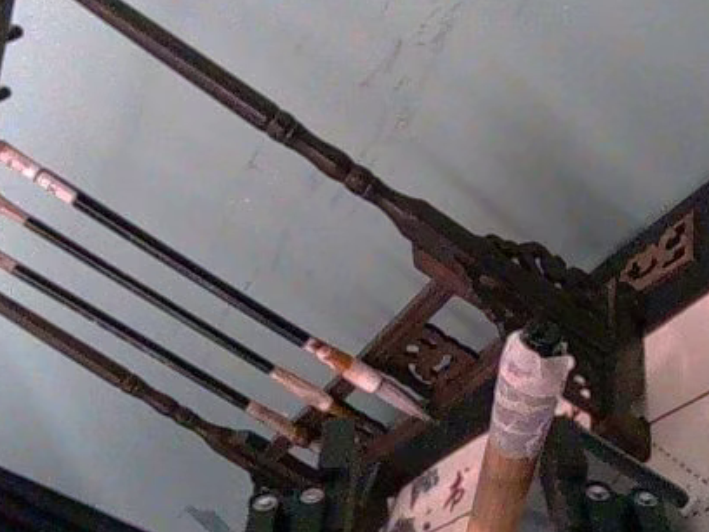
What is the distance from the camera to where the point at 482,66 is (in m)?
0.360

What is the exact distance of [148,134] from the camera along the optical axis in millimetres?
481

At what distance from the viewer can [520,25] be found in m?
0.337

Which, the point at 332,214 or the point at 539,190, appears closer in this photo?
the point at 539,190

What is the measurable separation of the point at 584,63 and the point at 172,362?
11.13 inches

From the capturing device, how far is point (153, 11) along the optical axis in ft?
1.331

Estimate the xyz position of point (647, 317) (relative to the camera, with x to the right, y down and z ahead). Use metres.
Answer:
(0.148, 0.026, 0.335)

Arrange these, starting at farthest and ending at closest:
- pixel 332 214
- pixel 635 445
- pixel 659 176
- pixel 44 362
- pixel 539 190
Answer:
pixel 44 362
pixel 332 214
pixel 539 190
pixel 659 176
pixel 635 445

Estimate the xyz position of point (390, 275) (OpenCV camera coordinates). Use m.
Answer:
(0.027, 0.007, 0.499)

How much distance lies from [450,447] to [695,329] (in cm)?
21.1

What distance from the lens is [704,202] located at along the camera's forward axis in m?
0.343

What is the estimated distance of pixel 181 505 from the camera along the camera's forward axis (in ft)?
2.968

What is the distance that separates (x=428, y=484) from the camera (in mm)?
463

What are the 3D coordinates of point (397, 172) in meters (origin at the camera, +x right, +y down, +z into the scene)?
(0.027, -0.059, 0.429)

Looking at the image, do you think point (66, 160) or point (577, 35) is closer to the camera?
point (577, 35)

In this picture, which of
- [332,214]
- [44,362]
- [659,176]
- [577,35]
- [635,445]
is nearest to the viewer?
[635,445]

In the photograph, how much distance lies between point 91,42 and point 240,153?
4.51 inches

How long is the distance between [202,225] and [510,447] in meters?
0.413

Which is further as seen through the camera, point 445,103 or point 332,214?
point 332,214

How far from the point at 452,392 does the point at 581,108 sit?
0.167 m

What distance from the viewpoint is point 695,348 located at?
28.6 centimetres

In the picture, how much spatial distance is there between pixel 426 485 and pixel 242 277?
21.3cm

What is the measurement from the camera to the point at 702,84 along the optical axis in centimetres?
32.3
